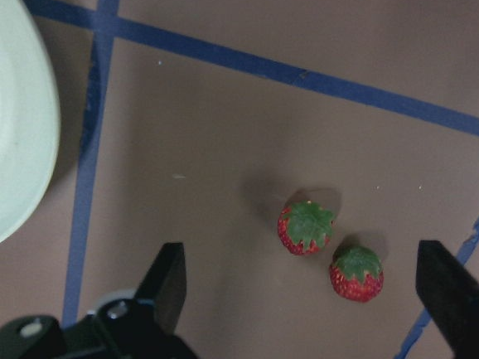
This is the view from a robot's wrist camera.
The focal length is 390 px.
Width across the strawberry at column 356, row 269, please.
3.0 centimeters
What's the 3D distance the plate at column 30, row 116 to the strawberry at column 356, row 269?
19.0 centimeters
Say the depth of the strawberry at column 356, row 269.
22.4 centimeters
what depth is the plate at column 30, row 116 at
18.7 centimeters
